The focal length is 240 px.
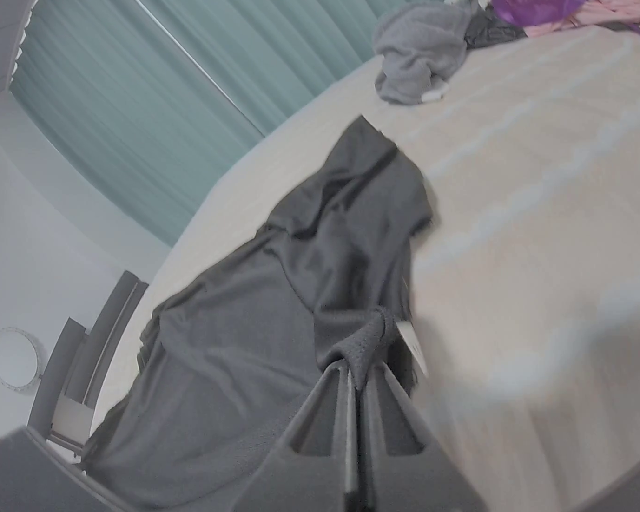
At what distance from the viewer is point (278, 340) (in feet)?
0.583

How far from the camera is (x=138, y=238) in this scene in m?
2.099

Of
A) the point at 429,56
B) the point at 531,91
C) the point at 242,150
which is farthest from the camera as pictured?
the point at 242,150

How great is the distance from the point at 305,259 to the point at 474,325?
0.136m

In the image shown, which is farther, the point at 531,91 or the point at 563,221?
the point at 531,91

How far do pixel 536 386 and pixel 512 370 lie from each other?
0.48 inches

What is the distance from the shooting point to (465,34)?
0.832 ft

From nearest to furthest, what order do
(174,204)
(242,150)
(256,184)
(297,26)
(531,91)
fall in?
(531,91)
(256,184)
(297,26)
(242,150)
(174,204)

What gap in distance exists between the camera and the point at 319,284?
163 mm

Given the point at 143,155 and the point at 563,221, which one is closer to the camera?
the point at 563,221

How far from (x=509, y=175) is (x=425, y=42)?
0.273m

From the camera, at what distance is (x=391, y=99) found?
0.292 meters

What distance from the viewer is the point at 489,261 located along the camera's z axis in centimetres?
10.6

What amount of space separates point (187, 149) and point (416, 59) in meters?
1.832

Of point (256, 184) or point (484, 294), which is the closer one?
point (484, 294)

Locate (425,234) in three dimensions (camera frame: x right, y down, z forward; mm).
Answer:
(67, -13, 145)

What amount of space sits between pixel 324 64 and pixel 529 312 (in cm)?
156.2

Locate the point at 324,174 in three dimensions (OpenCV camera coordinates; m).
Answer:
(0.004, -0.083, 0.239)

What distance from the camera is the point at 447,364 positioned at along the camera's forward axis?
0.096m

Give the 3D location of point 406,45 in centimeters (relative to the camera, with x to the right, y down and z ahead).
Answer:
(10.8, -28.0, 23.7)

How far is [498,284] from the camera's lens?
0.097 meters

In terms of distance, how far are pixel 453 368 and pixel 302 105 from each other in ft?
5.268

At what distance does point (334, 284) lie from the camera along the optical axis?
0.139m
